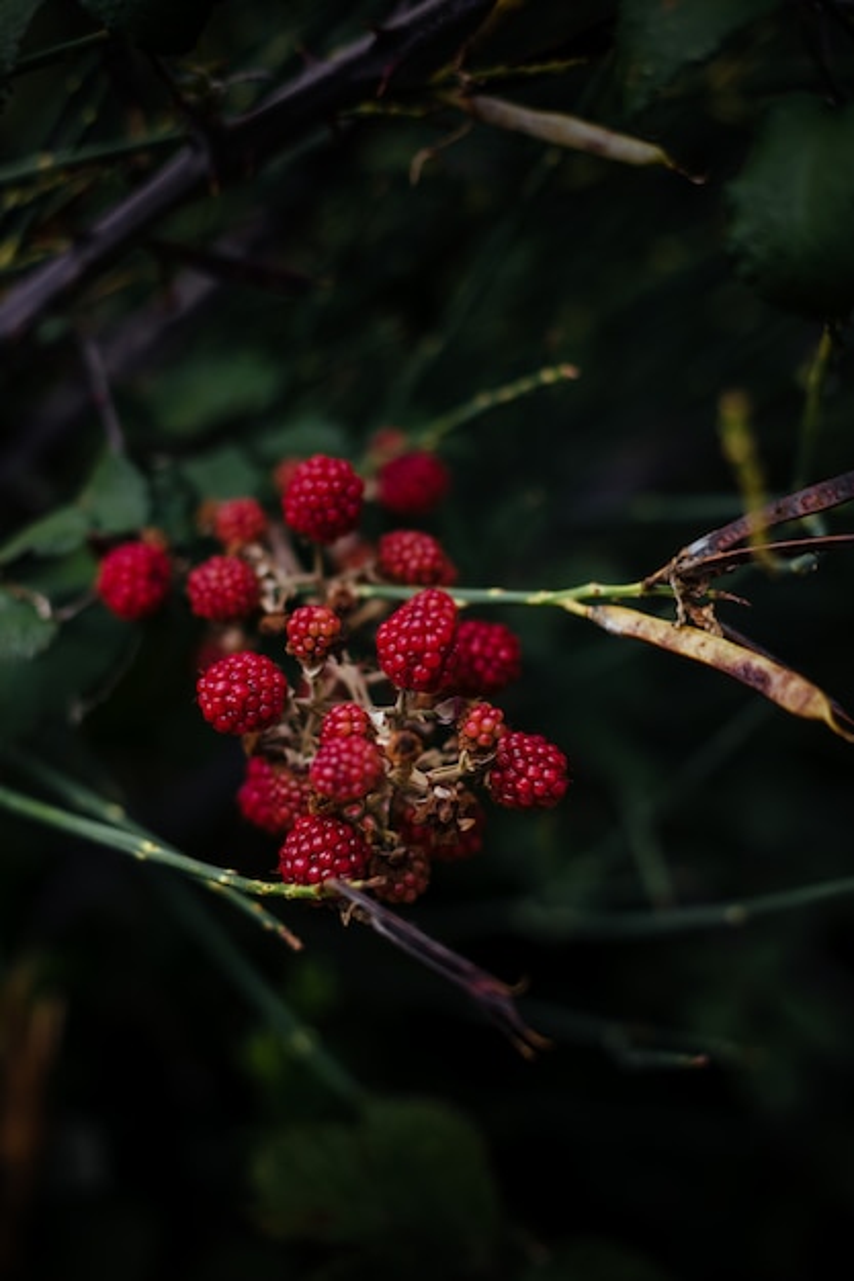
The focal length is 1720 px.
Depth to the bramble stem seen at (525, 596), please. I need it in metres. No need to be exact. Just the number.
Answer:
0.25
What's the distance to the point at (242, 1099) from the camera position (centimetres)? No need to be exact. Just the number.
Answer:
45
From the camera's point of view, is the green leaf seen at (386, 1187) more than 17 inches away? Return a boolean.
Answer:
False
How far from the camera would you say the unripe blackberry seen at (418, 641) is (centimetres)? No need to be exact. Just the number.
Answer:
24
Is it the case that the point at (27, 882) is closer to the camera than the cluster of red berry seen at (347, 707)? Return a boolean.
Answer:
False
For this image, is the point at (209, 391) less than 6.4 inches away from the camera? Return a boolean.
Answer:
False
